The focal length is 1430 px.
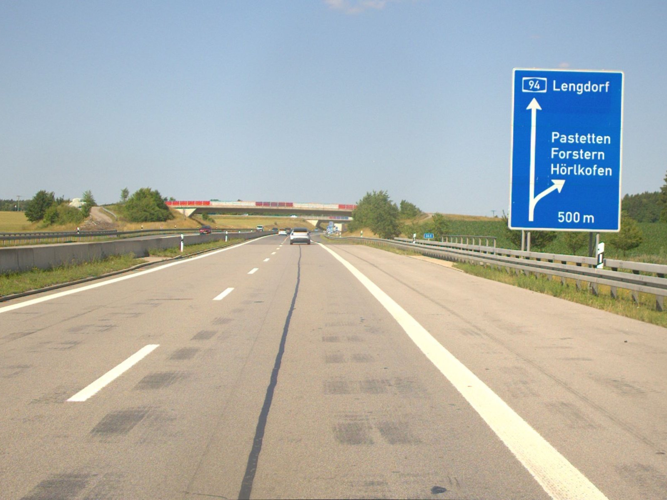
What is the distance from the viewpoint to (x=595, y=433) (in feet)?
35.8

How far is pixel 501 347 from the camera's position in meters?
18.9

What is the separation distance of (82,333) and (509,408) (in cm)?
995

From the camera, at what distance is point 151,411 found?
1204 cm

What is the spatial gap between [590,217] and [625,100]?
14.0 ft

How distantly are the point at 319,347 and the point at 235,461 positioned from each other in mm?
9257

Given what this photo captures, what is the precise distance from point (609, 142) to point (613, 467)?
41.6 meters

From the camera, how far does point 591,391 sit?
44.9 feet

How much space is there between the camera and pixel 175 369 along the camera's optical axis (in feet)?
51.0

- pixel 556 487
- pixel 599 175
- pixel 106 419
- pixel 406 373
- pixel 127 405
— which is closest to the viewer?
pixel 556 487

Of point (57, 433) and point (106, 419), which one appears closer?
point (57, 433)

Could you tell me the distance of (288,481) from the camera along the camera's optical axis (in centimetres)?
879

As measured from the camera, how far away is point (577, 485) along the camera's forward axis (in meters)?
8.99

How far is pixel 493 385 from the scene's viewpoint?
14080 mm

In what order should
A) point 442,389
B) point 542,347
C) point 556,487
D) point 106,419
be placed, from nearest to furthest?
point 556,487 → point 106,419 → point 442,389 → point 542,347

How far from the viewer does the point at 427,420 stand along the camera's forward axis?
38.1 ft

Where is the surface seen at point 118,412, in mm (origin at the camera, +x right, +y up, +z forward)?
(-1807, -1356, 11992)

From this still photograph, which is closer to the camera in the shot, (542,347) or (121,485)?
(121,485)

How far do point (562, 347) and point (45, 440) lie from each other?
9.88m

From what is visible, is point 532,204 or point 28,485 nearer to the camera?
point 28,485

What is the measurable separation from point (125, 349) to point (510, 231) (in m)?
32.8

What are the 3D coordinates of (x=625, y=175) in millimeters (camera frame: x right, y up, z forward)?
(10173, 2584, 49828)

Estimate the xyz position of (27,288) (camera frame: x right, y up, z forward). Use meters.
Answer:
(-7.14, -0.89, 33.32)
